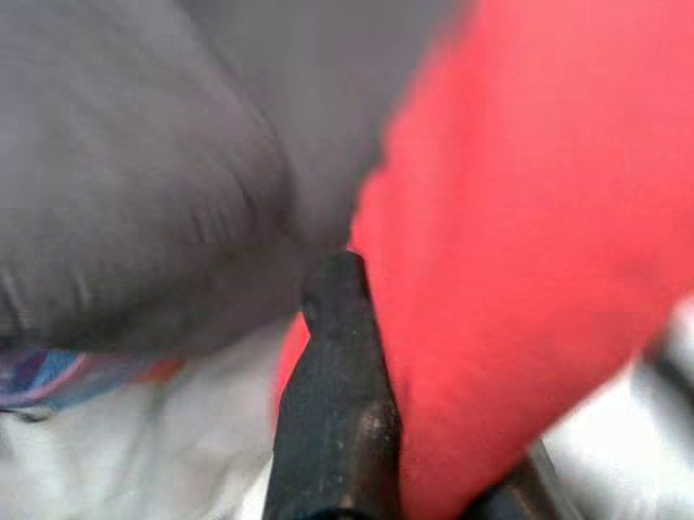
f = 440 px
Q1. Farther one, the point at 251,121 or the point at 236,220?
A1. the point at 251,121

Q2. Camera-to-point at 280,180 range (millimetres)?
A2. 368 mm

Q3. How far back from the lens is the point at 138,155 (millimetres)?
A3. 283 mm

Q4. Which of these two is further from the camera: the point at 17,80, the point at 441,456?
A4. the point at 17,80

Q5. If I'm looking through this camera, how far away is the point at 231,197 (millimetres)?
A5. 307 mm

Q6. How far apart are the point at 251,121 and the point at 441,456 in real space, point to point (millimetres)?
A6. 368 mm

